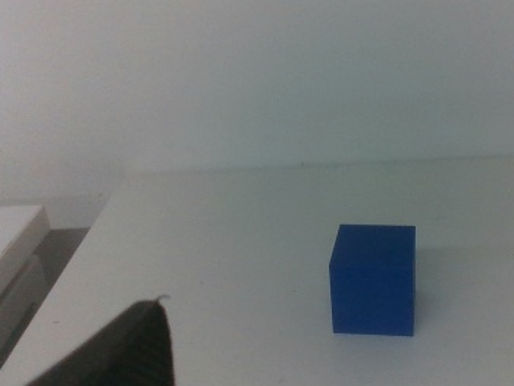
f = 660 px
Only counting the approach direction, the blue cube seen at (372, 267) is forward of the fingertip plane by 245 millimetres.
